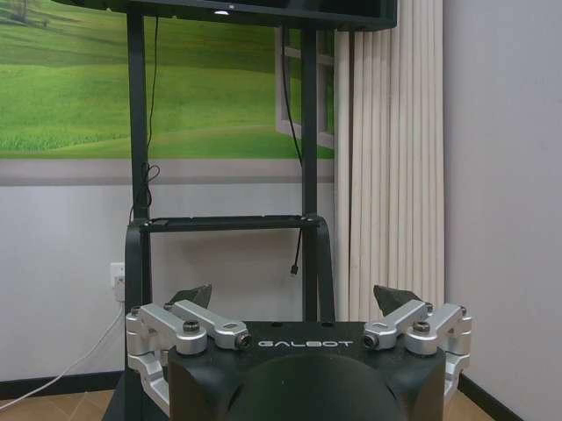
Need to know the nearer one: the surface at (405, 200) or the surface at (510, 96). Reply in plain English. Of the surface at (405, 200) and the surface at (510, 96), the lower depth value goes to the surface at (510, 96).
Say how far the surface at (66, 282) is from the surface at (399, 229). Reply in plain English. A string stretched from the surface at (66, 282) to the surface at (399, 229) would measure 1086 millimetres.
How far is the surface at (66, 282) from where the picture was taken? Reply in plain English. The depth of the surface at (66, 282) is 1095 millimetres.
